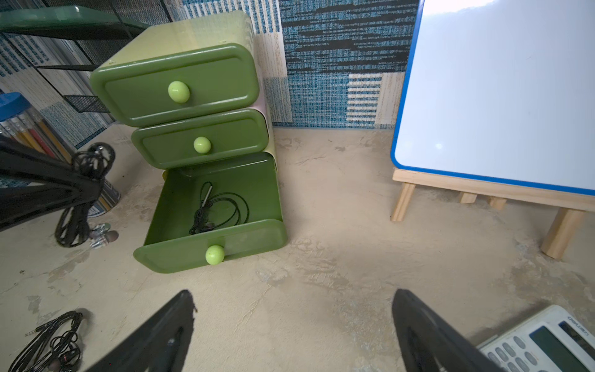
### Hand placement for shoving the calculator toward the gripper: left or right side of it, from the camera's view? Return JSON.
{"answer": "right"}

### To slide the round green knob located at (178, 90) away from the centre of the photo, which side of it should I push, right or left? Return JSON.
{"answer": "right"}

### If we want the calculator and the round green knob less likely to touch, which way should the calculator be nudged sideways in the picture, left or right? Return JSON.
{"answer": "right"}

### If you stood in front of the camera, facing it, which way, right or left, would you turn your head to look straight at the whiteboard located at (496, 117)? Return JSON.
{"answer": "left"}

### Of two statements, 'the whiteboard located at (496, 117) is left of the centre' and 'the whiteboard located at (496, 117) is right of the centre', which is true, the second or the first? Return JSON.
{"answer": "the second"}

